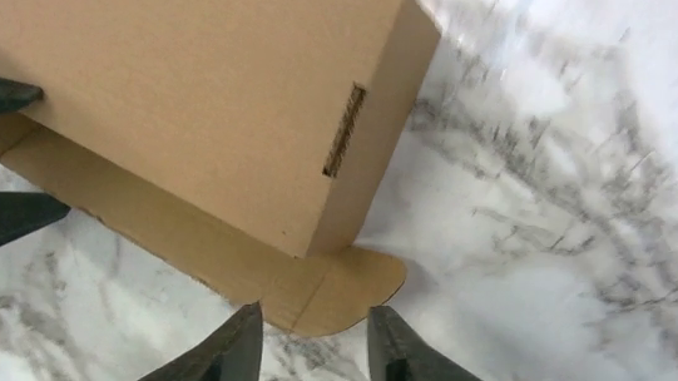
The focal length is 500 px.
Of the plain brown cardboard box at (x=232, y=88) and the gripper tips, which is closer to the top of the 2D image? the plain brown cardboard box at (x=232, y=88)
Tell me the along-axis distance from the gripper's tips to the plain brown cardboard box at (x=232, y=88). about 2.7in
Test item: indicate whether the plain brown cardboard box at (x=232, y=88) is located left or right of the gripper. left
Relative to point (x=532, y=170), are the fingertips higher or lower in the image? lower
